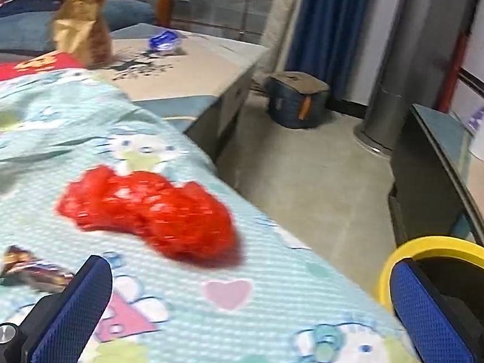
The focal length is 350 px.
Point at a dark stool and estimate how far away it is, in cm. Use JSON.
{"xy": [297, 98], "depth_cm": 178.5}
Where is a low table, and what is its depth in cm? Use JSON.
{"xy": [198, 67], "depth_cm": 115.2}
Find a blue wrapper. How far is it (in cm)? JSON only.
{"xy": [164, 41], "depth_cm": 120.9}
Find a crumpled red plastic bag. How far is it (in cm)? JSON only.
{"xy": [150, 210], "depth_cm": 22.9}
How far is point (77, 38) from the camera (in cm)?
88.4
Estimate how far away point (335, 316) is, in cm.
21.9
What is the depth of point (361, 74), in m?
2.082
